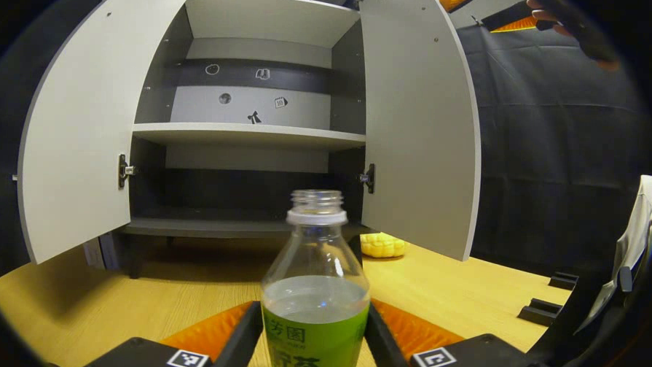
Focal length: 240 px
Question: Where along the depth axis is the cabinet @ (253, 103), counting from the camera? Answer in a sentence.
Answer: I'd say 64.4 centimeters.

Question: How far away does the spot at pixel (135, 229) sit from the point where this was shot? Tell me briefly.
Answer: About 30.2 centimeters.

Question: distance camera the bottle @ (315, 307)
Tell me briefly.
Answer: Around 9.7 centimeters.

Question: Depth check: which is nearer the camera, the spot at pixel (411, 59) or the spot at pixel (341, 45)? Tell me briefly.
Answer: The spot at pixel (411, 59), I think.

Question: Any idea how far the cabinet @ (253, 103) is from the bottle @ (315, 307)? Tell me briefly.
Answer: About 68.1 centimeters apart.

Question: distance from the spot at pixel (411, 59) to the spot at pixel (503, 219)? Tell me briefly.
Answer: Roughly 108.6 centimeters in a straight line.

